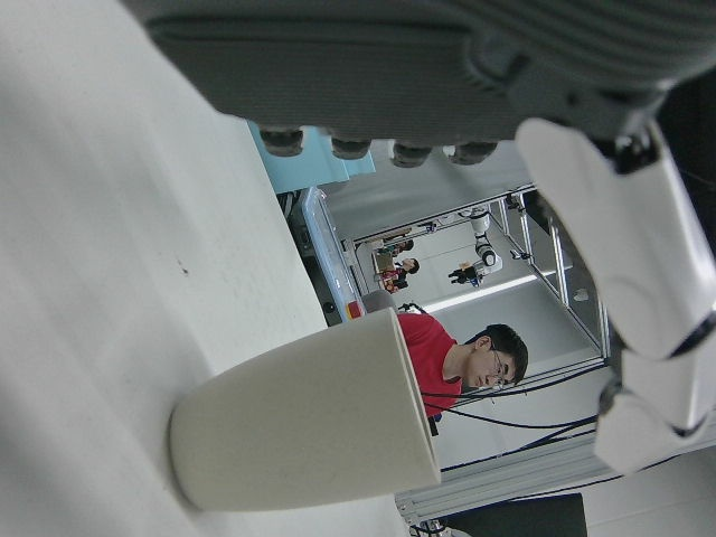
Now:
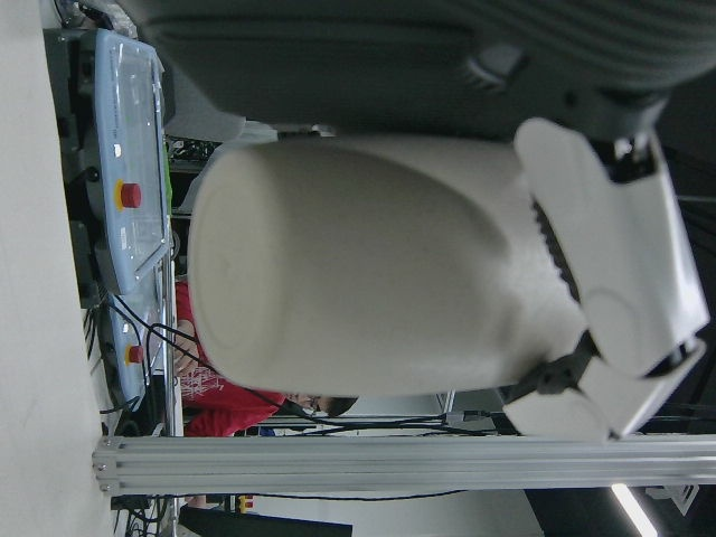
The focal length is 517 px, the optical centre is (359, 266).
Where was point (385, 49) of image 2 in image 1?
on the gripper
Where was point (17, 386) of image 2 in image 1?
hidden
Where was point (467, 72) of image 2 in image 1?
on the gripper
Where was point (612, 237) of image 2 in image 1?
moved
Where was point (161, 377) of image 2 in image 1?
hidden
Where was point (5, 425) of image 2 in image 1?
[369, 507]
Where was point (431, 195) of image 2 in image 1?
out of view
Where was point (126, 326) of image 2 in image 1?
hidden
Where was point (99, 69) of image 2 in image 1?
[313, 235]
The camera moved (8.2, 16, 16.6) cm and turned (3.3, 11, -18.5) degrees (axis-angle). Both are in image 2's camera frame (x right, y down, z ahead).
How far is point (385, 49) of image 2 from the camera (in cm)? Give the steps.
In image 1: it moves with the camera, so can't triangulate
Depth ≈ 7.6 cm
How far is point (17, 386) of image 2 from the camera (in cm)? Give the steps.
In image 1: hidden, so can't triangulate
Depth ≈ 41.7 cm
